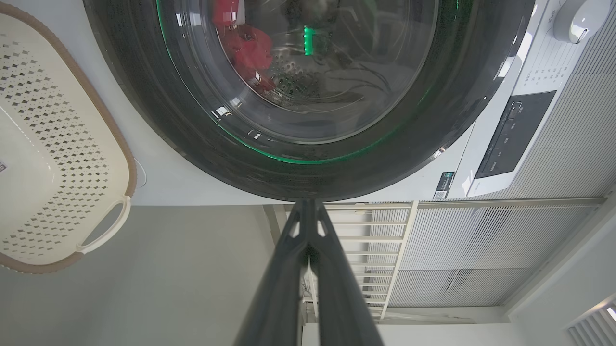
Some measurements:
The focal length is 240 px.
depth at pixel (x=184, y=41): 29 cm
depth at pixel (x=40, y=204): 37 cm
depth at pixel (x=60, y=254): 30 cm
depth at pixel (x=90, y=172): 39 cm
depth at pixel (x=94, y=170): 39 cm
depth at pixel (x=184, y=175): 42 cm
